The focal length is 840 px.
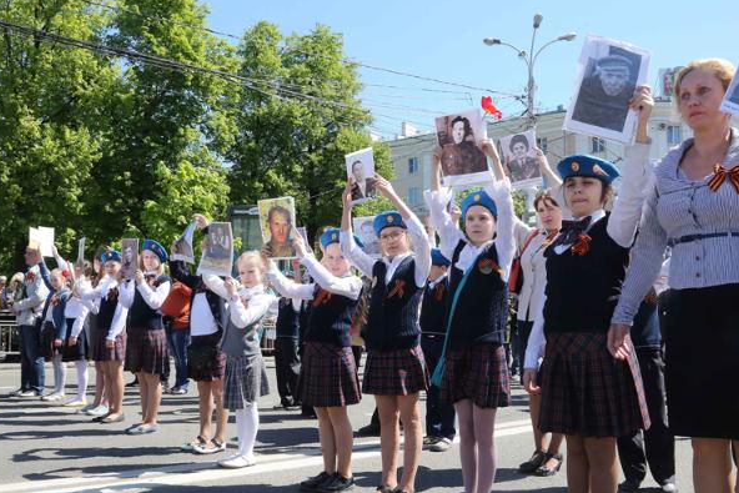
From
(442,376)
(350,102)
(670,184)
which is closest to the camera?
(670,184)

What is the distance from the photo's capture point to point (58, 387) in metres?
12.1

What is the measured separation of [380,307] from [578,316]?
1880 millimetres

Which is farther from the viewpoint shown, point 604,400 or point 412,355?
point 412,355

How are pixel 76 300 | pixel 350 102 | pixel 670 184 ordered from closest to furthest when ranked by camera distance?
pixel 670 184, pixel 76 300, pixel 350 102

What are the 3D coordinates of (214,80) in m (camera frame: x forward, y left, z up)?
(34.73, 6.45, 6.89)

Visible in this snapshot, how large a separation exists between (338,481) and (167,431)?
3549 mm

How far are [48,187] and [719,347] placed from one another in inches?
1177

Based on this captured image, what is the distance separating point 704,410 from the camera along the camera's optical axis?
3.52 metres

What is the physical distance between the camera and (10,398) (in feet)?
39.2

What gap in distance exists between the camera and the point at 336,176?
44.8 metres

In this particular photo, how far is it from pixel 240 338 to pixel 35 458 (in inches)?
86.0

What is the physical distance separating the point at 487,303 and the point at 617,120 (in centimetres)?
158

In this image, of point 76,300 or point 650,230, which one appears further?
point 76,300

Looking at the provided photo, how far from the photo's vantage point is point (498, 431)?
28.9ft

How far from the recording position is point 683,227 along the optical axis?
147 inches

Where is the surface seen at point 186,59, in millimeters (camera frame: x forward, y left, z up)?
(33591, 7348, 7515)

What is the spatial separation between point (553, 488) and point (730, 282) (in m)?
3.21

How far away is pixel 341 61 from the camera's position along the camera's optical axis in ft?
153

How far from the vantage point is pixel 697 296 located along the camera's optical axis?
3596mm

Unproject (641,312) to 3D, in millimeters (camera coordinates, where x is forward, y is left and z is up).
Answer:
(6195, -1990, -487)

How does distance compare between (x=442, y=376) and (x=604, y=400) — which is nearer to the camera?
(x=604, y=400)

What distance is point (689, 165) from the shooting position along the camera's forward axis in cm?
384
